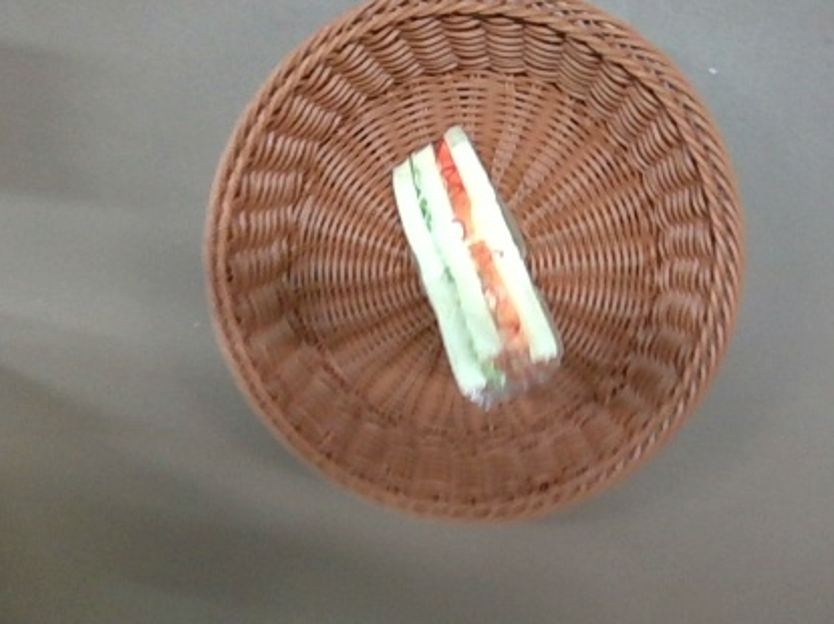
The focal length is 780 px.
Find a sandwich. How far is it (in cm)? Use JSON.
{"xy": [476, 266], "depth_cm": 38.3}
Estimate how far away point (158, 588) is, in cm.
57.3
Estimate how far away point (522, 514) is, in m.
0.470
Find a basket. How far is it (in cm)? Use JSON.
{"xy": [297, 363], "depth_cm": 48.2}
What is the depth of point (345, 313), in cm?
48.3
